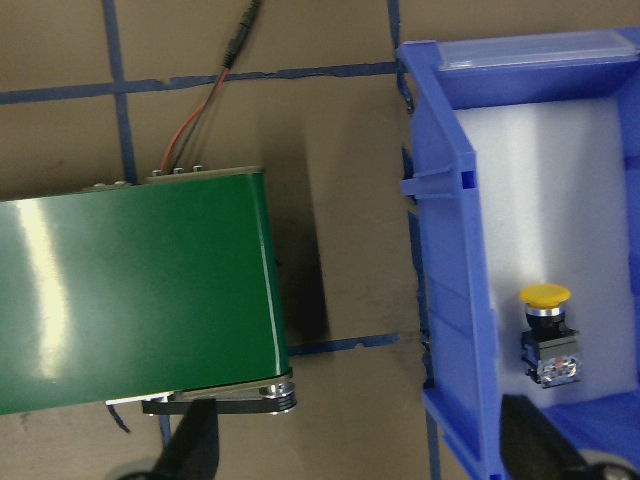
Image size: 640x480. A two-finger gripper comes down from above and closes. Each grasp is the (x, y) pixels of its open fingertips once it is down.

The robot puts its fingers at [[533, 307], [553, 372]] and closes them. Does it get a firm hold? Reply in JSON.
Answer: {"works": false, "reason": "too_narrow"}

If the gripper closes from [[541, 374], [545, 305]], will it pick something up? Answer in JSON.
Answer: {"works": false, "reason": "too_narrow"}

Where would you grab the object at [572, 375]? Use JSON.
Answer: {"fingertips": [[508, 338], [576, 323]]}

